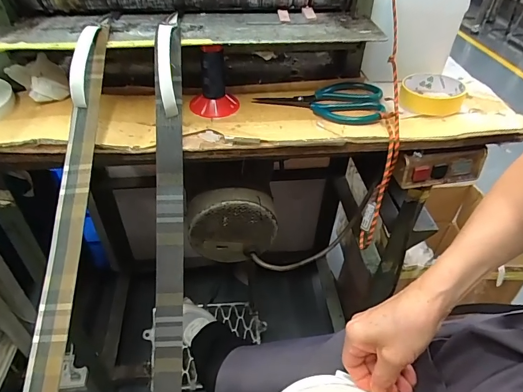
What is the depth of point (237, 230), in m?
0.563
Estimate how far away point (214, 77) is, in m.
0.468
